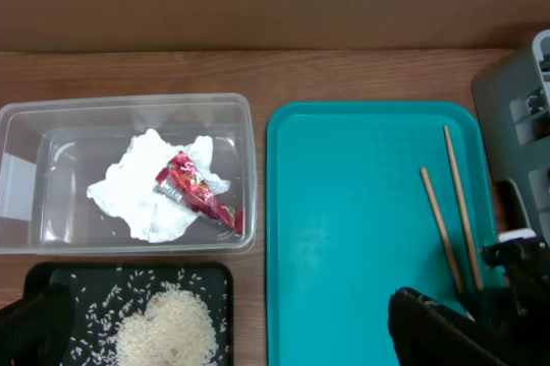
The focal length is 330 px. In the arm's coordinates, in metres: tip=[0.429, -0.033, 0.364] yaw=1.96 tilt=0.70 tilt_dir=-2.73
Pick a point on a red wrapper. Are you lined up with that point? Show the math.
Red wrapper: at (183, 186)
Spot straight below the gripper: (236, 272)
Gap right in the image: about -0.068 m
Gap up in the image: about 0.108 m
Image right, in the arm's axes = (cos(yaw), sin(yaw)) = (cos(1.96), sin(1.96)) = (-0.379, 0.925)
Image up, in the arm's axes = (-sin(yaw), cos(yaw)) = (-0.925, -0.379)
Move = gap right * image right + gap up * image up = -0.068 * (-0.379, 0.925) + 0.108 * (-0.925, -0.379) = (-0.074, -0.104) m
Target = tip + move = (0.429, -0.033) + (-0.074, -0.104) = (0.355, -0.137) m
Distance to move = sqrt((-0.074)^2 + (-0.104)^2) = 0.128 m
Lined up (within 0.02 m)? 0.128 >= 0.02, so no
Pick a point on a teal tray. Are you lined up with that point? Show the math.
Teal tray: at (355, 247)
Spot straight below the gripper: (236, 272)
Gap right in the image: about 0.164 m
Gap up in the image: about 0.036 m
Image right, in the arm's axes = (cos(yaw), sin(yaw)) = (cos(1.96), sin(1.96)) = (-0.379, 0.925)
Image up, in the arm's axes = (-sin(yaw), cos(yaw)) = (-0.925, -0.379)
Move = gap right * image right + gap up * image up = 0.164 * (-0.379, 0.925) + 0.036 * (-0.925, -0.379) = (-0.095, 0.138) m
Target = tip + move = (0.429, -0.033) + (-0.095, 0.138) = (0.334, 0.105) m
Distance to move = sqrt((-0.095)^2 + 0.138^2) = 0.168 m
Lined up (within 0.02 m)? 0.168 >= 0.02, so no
